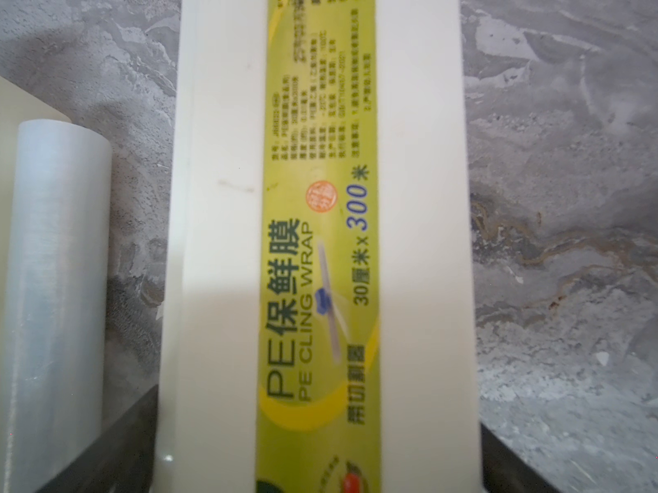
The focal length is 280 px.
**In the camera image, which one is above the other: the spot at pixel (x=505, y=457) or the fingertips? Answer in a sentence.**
The fingertips appear above the spot at pixel (x=505, y=457) in the camera image.

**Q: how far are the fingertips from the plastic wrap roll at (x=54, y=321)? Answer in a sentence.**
The gap is 15.0 cm.

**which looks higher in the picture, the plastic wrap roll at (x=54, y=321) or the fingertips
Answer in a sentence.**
In the picture, the plastic wrap roll at (x=54, y=321) appears higher than the fingertips.

